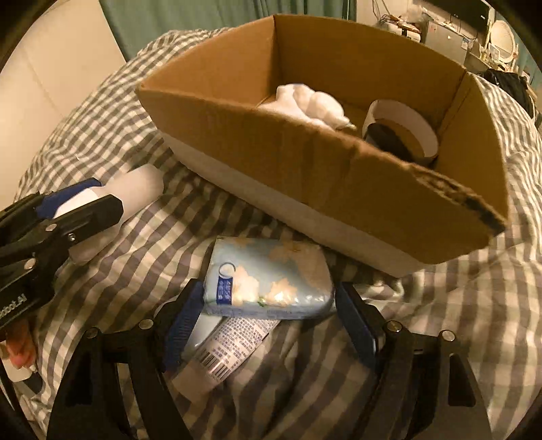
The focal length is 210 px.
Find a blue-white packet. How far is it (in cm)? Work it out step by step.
Pixel: (262, 278)
Opposite edges: (206, 275), (332, 282)
Size in pixels = √((332 − 206)² + (282 − 275)²) = 126 px
Real size ≈ 7.2 cm
Depth = focal length × real size ÷ size in pixels = 210 × 7.2 ÷ 126 = 12.0 cm
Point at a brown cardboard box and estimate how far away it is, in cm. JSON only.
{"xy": [399, 217], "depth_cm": 6.5}
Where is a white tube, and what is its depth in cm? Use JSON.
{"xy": [237, 336], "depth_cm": 10.9}
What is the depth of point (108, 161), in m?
0.159
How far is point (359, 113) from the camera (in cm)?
19.5
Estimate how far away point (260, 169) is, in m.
0.095
